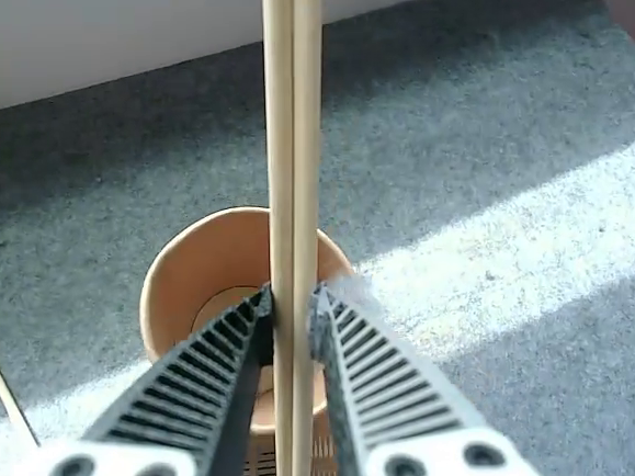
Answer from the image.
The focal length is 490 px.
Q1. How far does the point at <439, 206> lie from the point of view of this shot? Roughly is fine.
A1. Roughly 50 cm

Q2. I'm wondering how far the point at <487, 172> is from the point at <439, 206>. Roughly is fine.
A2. Roughly 7 cm

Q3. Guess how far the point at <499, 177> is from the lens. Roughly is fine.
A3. Roughly 51 cm

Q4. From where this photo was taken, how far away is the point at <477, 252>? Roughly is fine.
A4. Roughly 47 cm

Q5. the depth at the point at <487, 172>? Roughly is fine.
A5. Roughly 52 cm

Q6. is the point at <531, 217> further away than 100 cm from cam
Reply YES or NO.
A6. NO

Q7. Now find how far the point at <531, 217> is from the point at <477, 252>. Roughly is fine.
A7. Roughly 7 cm

